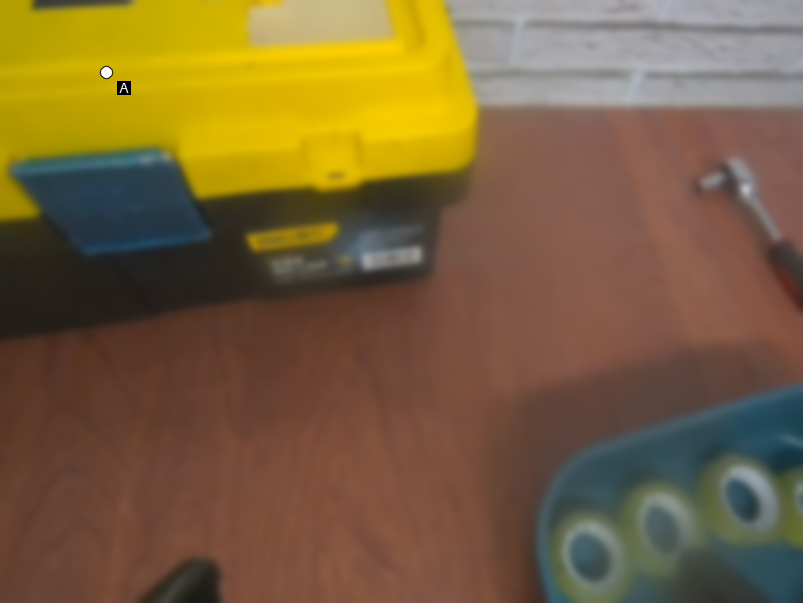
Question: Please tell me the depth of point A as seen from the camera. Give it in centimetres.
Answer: 20.9 cm

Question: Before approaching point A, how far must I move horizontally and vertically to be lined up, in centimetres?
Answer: left by 14.8 cm, up by 7.3 cm

